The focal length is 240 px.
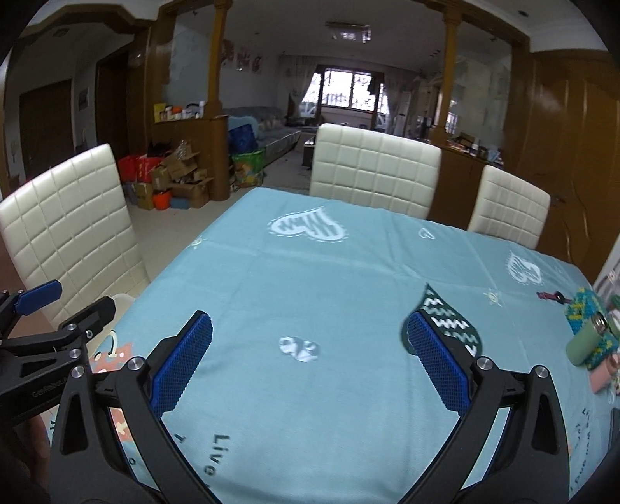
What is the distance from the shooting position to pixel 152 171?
1.865m

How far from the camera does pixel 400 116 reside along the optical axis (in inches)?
177.51

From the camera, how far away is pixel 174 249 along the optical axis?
158.4cm

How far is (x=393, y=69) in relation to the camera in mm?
4057

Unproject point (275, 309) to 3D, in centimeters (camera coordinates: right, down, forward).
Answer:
(-4.7, 7.9, 32.2)

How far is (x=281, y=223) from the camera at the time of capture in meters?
0.513

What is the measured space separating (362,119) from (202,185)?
4.458 m

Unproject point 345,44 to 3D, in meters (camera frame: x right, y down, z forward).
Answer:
(0.740, -4.268, 3.534)

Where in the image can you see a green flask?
(584, 343)

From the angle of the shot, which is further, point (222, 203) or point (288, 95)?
point (288, 95)

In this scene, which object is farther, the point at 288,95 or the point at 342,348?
the point at 288,95

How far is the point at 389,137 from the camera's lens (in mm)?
640

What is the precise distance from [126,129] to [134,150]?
0.478 meters

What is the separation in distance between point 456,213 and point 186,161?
2.497m

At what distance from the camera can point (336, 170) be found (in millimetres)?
703

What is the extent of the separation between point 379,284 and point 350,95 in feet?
19.024

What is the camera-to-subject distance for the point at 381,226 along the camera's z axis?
1.804 ft

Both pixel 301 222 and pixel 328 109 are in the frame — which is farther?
pixel 328 109
